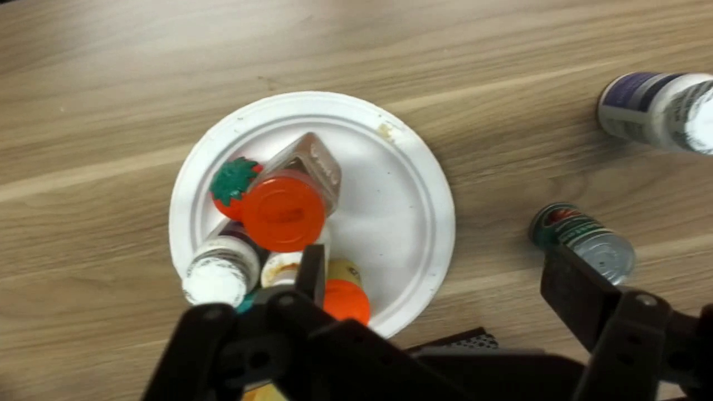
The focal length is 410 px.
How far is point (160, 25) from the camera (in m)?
0.284
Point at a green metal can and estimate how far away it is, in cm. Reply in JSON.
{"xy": [560, 226], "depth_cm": 29.8}
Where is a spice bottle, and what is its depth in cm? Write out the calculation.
Position in the image: (654, 112)
Edges: (655, 146), (656, 73)
Size in the image = √((656 - 655)² + (146 - 73)²) = 73 px
True size ≈ 4.7 cm
Depth = focal length × true size / size in the image = 410 × 4.7 / 73 = 26.4 cm
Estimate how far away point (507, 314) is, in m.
0.362
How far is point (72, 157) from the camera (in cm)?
31.3
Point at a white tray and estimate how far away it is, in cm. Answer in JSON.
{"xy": [392, 221], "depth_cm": 32.9}
